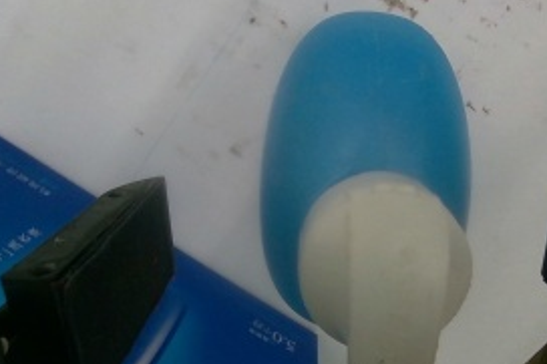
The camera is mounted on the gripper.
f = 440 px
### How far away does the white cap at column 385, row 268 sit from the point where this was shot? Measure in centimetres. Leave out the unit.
7.5

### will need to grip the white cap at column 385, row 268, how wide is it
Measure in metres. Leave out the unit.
0.032

